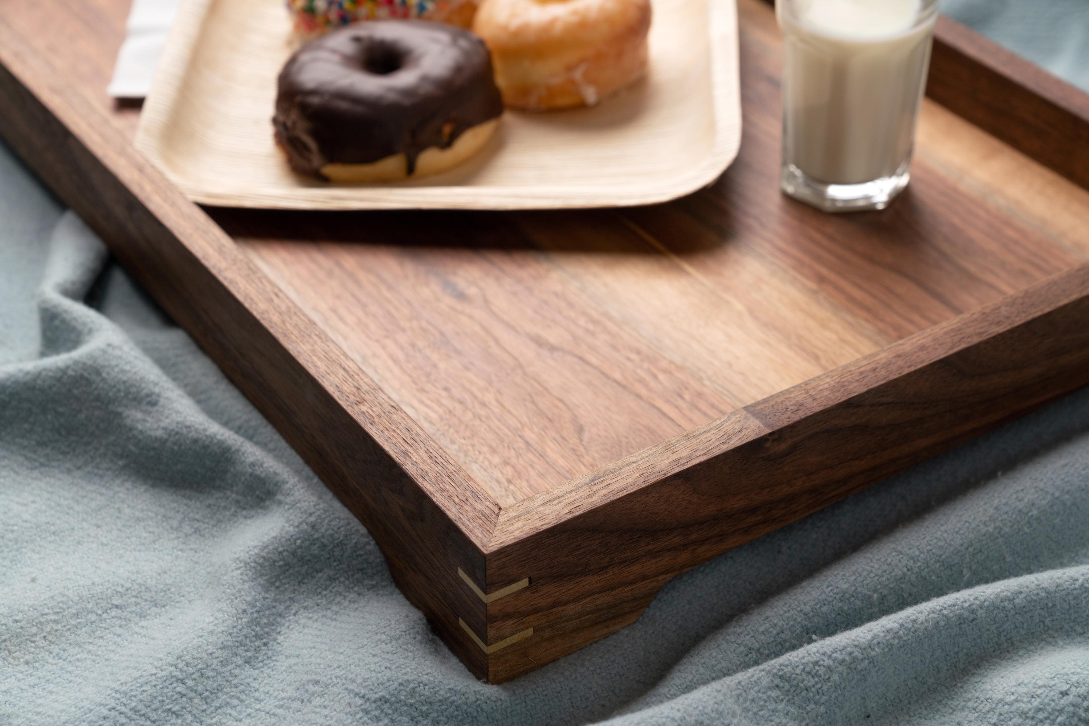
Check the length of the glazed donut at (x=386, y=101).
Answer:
8.8 cm.
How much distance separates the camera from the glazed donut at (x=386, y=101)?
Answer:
65.5 cm.
